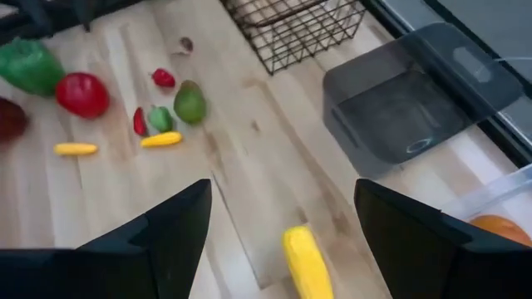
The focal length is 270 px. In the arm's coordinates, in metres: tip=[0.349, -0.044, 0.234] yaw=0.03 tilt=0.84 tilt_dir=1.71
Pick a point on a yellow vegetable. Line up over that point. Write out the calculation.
Yellow vegetable: at (307, 267)
Spot straight below the gripper: (296, 251)
Gap right in the picture: about 0.012 m
Gap up in the picture: about -0.016 m
Picture right, in the arm's axes = (cos(yaw), sin(yaw)) = (cos(0.03), sin(0.03)) = (1.000, 0.030)
Picture up, in the arm's axes = (-sin(yaw), cos(yaw)) = (-0.030, 1.000)
Move = gap right * picture right + gap up * picture up = 0.012 * (1.000, 0.030) + (-0.016) * (-0.030, 1.000) = (0.012, -0.016) m
Goal = tip + move = (0.349, -0.044) + (0.012, -0.016) = (0.361, -0.060) m
Distance to move = sqrt(0.012^2 + (-0.016)^2) = 0.02000 m
Lined up before the move (within 0.02 m)? 0.02000 >= 0.02, so no
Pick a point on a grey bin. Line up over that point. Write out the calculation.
Grey bin: at (426, 85)
Spot straight below the gripper: (296, 251)
Gap right in the picture: about 0.204 m
Gap up in the picture: about 0.233 m
Picture right, in the arm's axes = (cos(yaw), sin(yaw)) = (cos(0.03), sin(0.03)) = (1.000, 0.030)
Picture up, in the arm's axes = (-sin(yaw), cos(yaw)) = (-0.030, 1.000)
Move = gap right * picture right + gap up * picture up = 0.204 * (1.000, 0.030) + 0.233 * (-0.030, 1.000) = (0.197, 0.239) m
Goal = tip + move = (0.349, -0.044) + (0.197, 0.239) = (0.546, 0.195) m
Distance to move = sqrt(0.197^2 + 0.239^2) = 0.310 m
Lined up before the move (within 0.02 m)? 0.310 >= 0.02, so no
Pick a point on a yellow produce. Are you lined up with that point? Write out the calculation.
Yellow produce: at (63, 149)
Spot straight below the gripper: (296, 251)
Gap right in the picture: about -0.329 m
Gap up in the picture: about 0.141 m
Picture right, in the arm's axes = (cos(yaw), sin(yaw)) = (cos(0.03), sin(0.03)) = (1.000, 0.030)
Picture up, in the arm's axes = (-sin(yaw), cos(yaw)) = (-0.030, 1.000)
Move = gap right * picture right + gap up * picture up = -0.329 * (1.000, 0.030) + 0.141 * (-0.030, 1.000) = (-0.333, 0.131) m
Goal = tip + move = (0.349, -0.044) + (-0.333, 0.131) = (0.016, 0.087) m
Distance to move = sqrt((-0.333)^2 + 0.131^2) = 0.358 m
Lined up (within 0.02 m)? 0.358 >= 0.02, so no
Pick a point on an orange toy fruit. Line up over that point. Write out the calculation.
Orange toy fruit: at (492, 223)
Spot straight below the gripper: (296, 251)
Gap right in the picture: about 0.207 m
Gap up in the picture: about 0.024 m
Picture right, in the arm's axes = (cos(yaw), sin(yaw)) = (cos(0.03), sin(0.03)) = (1.000, 0.030)
Picture up, in the arm's axes = (-sin(yaw), cos(yaw)) = (-0.030, 1.000)
Move = gap right * picture right + gap up * picture up = 0.207 * (1.000, 0.030) + 0.024 * (-0.030, 1.000) = (0.206, 0.030) m
Goal = tip + move = (0.349, -0.044) + (0.206, 0.030) = (0.555, -0.014) m
Distance to move = sqrt(0.206^2 + 0.030^2) = 0.208 m
Lined up before the move (within 0.02 m)? 0.208 >= 0.02, so no
